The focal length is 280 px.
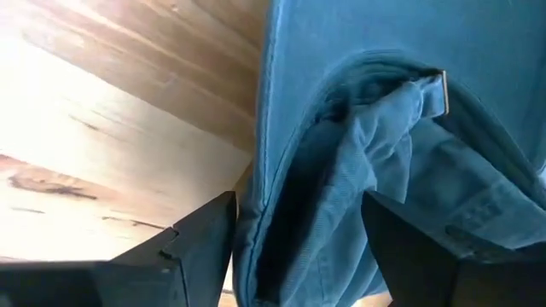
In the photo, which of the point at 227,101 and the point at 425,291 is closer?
the point at 425,291

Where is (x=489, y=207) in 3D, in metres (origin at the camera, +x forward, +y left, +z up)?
(0.135, -0.105, -0.027)

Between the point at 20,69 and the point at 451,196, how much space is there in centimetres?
19.5

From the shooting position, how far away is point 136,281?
4.2 centimetres

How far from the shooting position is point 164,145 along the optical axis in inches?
5.03

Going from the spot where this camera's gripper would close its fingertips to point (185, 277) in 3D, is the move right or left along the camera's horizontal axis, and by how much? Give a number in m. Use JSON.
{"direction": "left", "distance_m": 0.031}

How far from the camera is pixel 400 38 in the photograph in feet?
0.41

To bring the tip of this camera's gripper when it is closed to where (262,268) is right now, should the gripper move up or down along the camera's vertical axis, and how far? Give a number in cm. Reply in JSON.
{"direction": "down", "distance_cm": 2.3}

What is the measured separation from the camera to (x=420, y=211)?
0.482ft

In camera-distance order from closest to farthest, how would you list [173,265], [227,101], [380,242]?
[173,265] < [380,242] < [227,101]

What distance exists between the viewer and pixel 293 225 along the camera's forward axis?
0.11m

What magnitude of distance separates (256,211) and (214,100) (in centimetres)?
6.1

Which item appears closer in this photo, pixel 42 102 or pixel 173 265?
pixel 173 265

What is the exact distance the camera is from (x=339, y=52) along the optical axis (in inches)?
4.39

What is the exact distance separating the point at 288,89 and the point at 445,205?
108 millimetres

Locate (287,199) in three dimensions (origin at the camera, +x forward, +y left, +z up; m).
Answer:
(0.107, -0.004, -0.018)

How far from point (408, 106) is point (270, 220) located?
2.97 inches

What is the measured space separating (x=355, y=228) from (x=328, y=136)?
0.135 feet

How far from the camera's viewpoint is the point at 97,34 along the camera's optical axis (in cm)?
10.2

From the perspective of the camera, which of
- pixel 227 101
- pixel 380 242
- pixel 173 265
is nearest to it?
pixel 173 265

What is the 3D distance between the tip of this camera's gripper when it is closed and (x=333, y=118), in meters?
0.04

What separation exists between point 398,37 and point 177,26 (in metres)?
0.10

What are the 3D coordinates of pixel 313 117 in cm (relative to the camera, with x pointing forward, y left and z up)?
(11.3, -1.5, 1.5)

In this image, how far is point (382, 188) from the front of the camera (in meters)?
0.13

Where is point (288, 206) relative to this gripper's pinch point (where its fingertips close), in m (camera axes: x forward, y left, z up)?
(-0.002, 0.006, -0.002)

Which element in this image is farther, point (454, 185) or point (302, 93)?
point (454, 185)

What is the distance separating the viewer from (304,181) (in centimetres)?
10.9
